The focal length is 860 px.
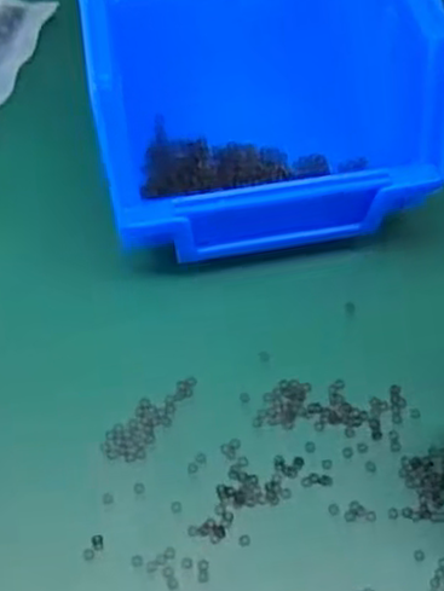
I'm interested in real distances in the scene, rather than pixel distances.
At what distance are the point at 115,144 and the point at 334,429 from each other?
0.414ft

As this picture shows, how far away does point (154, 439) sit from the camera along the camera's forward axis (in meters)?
0.269

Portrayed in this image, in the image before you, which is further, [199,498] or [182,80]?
[182,80]

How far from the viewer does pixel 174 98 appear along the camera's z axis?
0.323 m

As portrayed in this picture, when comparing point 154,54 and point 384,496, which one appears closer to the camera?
point 384,496

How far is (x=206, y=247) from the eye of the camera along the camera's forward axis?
0.280m

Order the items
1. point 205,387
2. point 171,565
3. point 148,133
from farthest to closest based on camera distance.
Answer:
point 148,133, point 205,387, point 171,565

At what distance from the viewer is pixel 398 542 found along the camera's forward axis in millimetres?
257

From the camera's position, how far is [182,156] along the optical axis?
1.022 ft

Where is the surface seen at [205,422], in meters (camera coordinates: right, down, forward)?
(-0.005, 0.040, 0.272)

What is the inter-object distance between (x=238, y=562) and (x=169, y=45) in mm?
194

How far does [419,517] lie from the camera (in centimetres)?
26.0

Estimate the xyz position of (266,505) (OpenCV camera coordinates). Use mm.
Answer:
(14, 64, 261)

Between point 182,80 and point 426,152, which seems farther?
point 182,80

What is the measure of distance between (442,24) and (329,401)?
0.389 ft

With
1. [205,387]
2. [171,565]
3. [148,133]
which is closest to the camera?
[171,565]

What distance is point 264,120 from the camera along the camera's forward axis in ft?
1.051

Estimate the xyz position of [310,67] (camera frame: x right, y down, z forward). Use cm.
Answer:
(3.3, -8.6, 32.8)

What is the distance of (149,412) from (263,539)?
0.175ft

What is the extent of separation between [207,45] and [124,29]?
0.032 meters

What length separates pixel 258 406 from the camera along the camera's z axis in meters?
0.275

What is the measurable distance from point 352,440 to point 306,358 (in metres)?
0.032

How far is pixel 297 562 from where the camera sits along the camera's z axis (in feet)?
0.830
